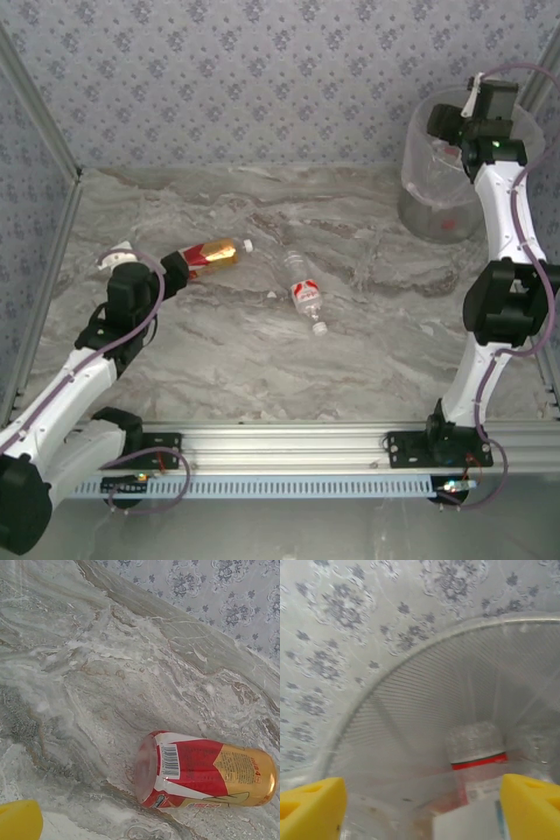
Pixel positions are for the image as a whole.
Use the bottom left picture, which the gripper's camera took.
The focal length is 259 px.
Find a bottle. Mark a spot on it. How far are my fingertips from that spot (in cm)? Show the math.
Where the fingertips would meet: pixel (169, 815), depth: about 9.3 cm
Bottle: pixel (208, 777), depth: about 23.3 cm
Forward = object depth - fingertip depth = 23.3 - 9.3 = 14.0 cm
Right of the fingertips: about 3.7 cm
Down from the fingertips: about 1.8 cm
Distance = sqrt(forward^2 + right^2 + down^2) = sqrt(14.0^2 + 3.7^2 + 1.8^2) = 14.6 cm
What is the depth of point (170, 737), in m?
0.24
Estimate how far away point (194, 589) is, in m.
0.48
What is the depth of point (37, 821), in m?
0.09
